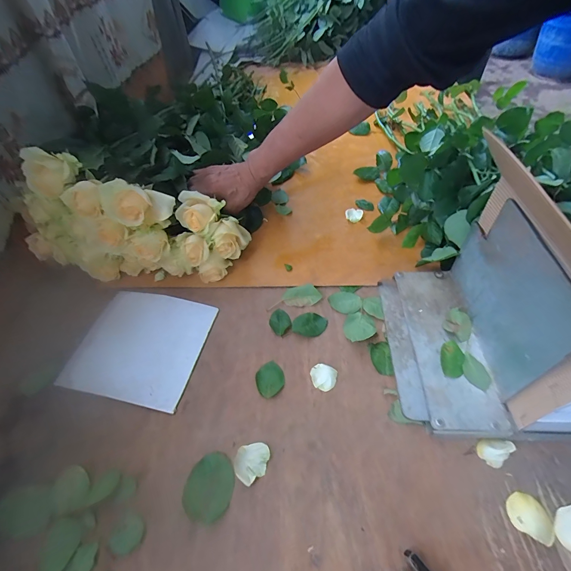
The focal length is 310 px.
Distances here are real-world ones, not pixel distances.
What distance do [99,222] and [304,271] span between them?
0.298m

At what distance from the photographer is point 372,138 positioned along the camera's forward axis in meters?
0.741

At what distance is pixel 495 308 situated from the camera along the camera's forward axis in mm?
338

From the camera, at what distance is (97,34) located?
2.065 ft

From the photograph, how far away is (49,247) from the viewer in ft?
1.528

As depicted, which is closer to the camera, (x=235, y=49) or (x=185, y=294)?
(x=185, y=294)

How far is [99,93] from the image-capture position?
515 millimetres

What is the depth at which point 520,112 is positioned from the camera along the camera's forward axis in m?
0.449

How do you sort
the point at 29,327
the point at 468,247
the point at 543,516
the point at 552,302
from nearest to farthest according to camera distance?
1. the point at 552,302
2. the point at 543,516
3. the point at 468,247
4. the point at 29,327

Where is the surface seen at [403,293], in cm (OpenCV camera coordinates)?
(16.5, 1.1, 43.0)

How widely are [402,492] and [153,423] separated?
11.19 inches

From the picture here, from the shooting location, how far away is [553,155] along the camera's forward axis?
1.255ft

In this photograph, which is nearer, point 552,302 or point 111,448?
point 552,302

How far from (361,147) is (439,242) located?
37.0 centimetres

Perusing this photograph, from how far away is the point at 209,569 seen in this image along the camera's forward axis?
0.285 m

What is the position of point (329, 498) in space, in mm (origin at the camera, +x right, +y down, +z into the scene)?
(45, 216, 312)

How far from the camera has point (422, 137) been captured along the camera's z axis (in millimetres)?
519

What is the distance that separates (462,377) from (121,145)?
0.605 metres

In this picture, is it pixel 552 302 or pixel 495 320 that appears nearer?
pixel 552 302

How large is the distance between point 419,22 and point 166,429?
496 millimetres

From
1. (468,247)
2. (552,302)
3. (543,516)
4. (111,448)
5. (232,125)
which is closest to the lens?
(552,302)

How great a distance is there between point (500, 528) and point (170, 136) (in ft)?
2.311

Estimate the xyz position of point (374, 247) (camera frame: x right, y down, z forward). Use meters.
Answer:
(0.153, -0.066, 0.527)
